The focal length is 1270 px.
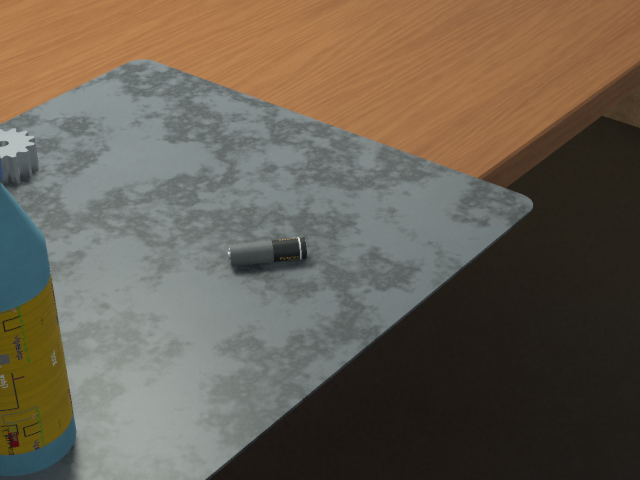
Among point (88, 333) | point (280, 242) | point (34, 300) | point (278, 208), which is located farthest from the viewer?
point (278, 208)

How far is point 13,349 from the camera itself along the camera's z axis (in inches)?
24.62

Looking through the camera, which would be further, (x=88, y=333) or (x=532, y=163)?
(x=532, y=163)

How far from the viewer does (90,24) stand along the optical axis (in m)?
1.161

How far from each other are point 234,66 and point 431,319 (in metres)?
0.783

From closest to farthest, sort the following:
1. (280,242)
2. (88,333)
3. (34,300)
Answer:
(34,300) → (88,333) → (280,242)

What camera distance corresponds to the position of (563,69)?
1.067 meters

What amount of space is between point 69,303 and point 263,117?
270 mm

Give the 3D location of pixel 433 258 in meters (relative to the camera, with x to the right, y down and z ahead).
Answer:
(0.075, 0.012, 0.832)

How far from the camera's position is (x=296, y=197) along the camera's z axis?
0.899m

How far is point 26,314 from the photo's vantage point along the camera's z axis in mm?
621

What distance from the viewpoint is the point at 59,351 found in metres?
0.655

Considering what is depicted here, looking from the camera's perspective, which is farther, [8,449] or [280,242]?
[280,242]

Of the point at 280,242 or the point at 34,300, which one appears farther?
the point at 280,242

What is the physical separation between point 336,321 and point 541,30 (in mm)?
469

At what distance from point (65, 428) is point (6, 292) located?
10.3cm

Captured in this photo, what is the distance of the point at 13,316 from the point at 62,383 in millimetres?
63

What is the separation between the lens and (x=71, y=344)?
762 millimetres

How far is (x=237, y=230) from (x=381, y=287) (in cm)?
11.8

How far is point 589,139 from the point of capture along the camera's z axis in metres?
2.210

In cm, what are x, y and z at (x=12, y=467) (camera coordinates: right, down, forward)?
(-16.2, 12.0, 66.5)

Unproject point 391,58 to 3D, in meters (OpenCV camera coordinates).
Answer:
(0.062, -0.156, 1.091)

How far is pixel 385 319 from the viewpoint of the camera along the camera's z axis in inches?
30.61
